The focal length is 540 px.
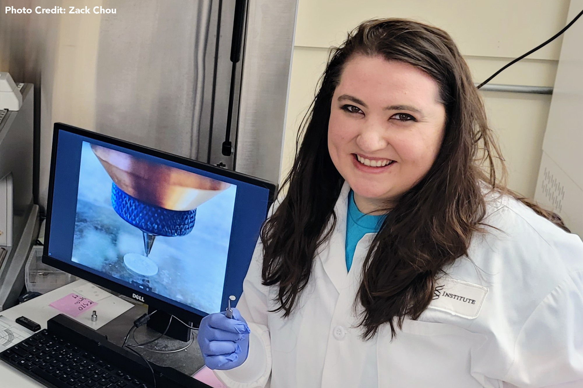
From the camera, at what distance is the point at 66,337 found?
1161mm

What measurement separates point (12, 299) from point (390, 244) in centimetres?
101

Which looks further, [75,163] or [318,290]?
[75,163]

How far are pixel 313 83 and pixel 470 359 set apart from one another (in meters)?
1.19

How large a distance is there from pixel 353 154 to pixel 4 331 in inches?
35.5

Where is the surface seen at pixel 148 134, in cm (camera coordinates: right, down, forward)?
(-42, -17, 159)

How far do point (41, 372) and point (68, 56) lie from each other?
2.99 feet

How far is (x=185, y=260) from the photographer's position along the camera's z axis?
1.16m

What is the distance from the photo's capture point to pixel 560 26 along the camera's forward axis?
1.63 metres

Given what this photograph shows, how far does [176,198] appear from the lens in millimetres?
1144

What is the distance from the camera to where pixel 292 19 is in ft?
4.66

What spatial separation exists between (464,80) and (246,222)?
0.50 metres

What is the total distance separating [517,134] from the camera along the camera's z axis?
1.74m

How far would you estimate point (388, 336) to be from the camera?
879 mm

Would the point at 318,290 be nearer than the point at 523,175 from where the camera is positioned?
Yes

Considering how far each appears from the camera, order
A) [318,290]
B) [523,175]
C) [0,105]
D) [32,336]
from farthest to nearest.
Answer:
1. [523,175]
2. [0,105]
3. [32,336]
4. [318,290]

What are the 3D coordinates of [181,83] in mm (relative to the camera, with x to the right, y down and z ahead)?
(-312, -315, 1547)

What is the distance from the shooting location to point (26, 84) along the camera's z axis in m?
1.56

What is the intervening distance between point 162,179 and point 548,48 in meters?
1.23

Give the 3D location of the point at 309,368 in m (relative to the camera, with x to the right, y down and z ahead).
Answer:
(0.03, 0.31, 0.95)

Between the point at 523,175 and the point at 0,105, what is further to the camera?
the point at 523,175

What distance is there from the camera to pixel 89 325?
1.28 meters

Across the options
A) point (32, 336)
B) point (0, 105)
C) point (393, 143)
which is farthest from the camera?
point (0, 105)
